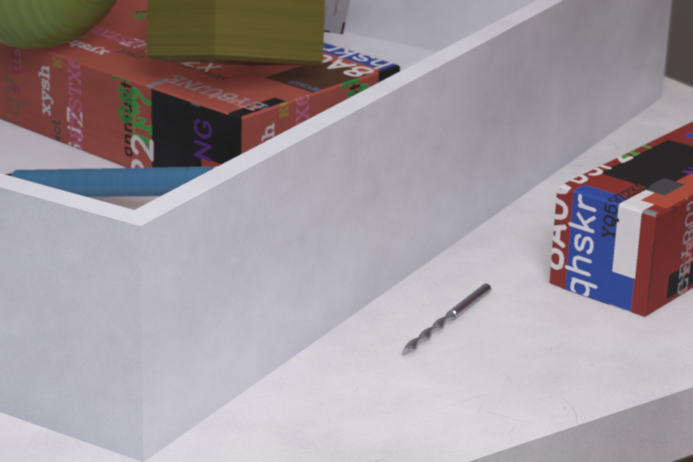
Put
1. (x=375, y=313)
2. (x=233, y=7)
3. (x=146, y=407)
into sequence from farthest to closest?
1. (x=233, y=7)
2. (x=375, y=313)
3. (x=146, y=407)

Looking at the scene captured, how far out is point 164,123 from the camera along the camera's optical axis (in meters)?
0.733

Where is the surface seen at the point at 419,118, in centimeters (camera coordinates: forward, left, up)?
(65.4, -2.5, 3.9)

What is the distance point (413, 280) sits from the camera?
26.48 inches

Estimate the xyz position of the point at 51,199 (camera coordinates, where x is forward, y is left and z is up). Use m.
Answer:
(0.535, 0.084, 0.009)

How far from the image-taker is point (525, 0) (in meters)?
0.878

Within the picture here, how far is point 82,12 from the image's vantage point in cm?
74.6

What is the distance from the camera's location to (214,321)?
0.566 m

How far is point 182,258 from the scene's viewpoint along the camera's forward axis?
0.542 metres

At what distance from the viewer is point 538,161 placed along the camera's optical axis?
0.757 meters

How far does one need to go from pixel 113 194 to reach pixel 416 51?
0.822 feet

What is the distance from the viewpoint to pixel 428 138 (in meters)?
0.664

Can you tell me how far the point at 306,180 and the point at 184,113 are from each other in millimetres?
140

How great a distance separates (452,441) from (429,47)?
379 mm

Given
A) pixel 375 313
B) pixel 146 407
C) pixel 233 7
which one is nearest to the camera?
pixel 146 407

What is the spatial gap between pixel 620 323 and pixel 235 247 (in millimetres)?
152

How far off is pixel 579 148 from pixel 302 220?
22.6 cm

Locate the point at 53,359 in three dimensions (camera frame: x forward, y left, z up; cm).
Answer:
(55.5, 8.7, -3.8)

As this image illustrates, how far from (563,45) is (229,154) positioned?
144 millimetres

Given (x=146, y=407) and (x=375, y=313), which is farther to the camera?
(x=375, y=313)

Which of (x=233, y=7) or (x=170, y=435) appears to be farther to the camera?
(x=233, y=7)

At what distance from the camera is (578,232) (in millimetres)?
657
